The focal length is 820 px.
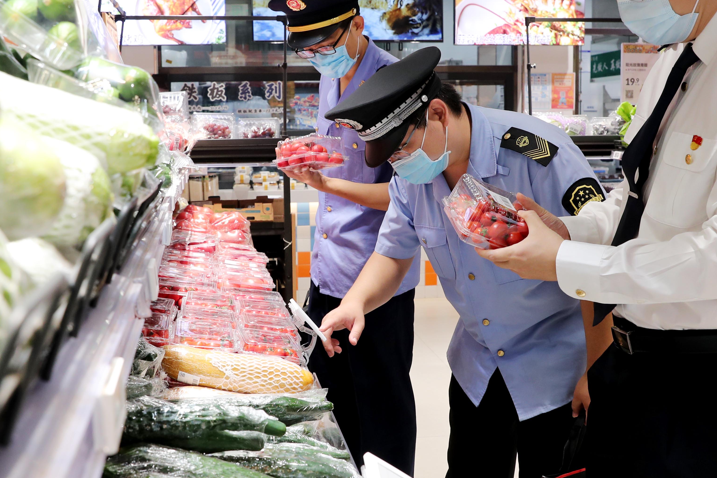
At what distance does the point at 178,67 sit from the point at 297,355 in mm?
7267

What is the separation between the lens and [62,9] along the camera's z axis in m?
1.13

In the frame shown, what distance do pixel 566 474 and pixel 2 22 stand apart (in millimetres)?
1578

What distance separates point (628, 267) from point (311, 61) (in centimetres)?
196

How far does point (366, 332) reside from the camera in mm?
3064

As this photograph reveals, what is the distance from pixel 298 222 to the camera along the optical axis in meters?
7.51

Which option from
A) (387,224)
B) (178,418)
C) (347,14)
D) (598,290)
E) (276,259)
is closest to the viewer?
(178,418)

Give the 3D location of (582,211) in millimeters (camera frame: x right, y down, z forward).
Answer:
(556, -70, 2065)

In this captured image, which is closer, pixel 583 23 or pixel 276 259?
pixel 276 259

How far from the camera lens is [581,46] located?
9583 millimetres

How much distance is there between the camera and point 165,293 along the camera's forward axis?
188cm

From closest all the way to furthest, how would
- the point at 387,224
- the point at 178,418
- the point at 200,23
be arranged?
the point at 178,418 < the point at 387,224 < the point at 200,23

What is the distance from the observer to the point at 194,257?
2.32 metres

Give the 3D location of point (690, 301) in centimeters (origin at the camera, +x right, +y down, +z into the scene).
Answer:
(64, 12, 161)

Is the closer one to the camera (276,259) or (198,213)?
(198,213)

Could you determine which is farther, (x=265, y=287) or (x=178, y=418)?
(x=265, y=287)

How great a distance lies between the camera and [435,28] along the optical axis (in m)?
9.21

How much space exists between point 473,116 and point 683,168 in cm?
69

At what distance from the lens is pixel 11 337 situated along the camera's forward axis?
0.37m

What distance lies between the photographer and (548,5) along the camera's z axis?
9.37 metres

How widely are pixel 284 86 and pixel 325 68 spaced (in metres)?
1.87

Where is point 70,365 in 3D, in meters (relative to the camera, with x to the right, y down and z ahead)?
(-0.21, 0.09, 0.58)

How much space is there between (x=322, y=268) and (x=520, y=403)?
1.30m
